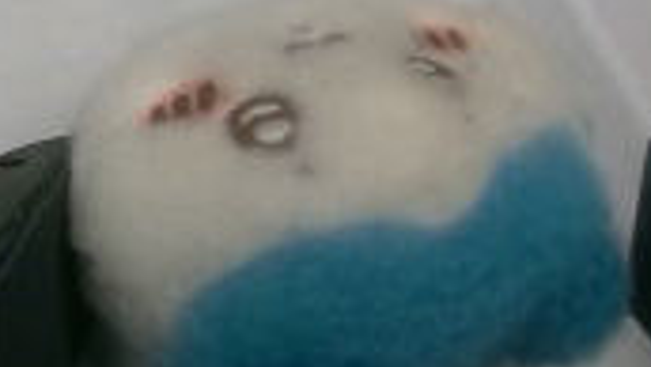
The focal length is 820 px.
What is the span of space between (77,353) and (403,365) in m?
0.04

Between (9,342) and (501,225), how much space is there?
4.8cm

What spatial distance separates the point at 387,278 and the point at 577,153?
2.4cm

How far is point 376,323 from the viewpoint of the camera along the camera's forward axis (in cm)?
8.7

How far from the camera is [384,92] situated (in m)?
0.09

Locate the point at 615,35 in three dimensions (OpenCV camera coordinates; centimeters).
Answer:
(5.3, -2.7, 15.1)

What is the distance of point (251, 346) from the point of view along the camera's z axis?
8.8cm

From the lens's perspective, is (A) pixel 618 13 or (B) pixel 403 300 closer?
(B) pixel 403 300

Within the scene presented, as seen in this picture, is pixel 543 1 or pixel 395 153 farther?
pixel 543 1

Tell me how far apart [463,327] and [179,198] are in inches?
1.20

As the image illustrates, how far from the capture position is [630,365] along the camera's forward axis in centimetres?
11.9

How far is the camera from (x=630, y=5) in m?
0.16

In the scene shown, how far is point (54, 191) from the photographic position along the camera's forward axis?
0.08 metres

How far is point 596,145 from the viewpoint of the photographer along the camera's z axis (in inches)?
5.41

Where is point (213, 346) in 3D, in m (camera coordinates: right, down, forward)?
(-0.012, 0.017, 0.088)

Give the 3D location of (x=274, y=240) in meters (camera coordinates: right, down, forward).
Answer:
(-0.006, 0.006, 0.090)

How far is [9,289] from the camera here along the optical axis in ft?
0.23

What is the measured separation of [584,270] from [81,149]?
54mm

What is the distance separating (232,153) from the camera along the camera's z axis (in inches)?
3.24

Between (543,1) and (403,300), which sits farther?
(543,1)

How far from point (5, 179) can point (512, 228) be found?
0.168ft
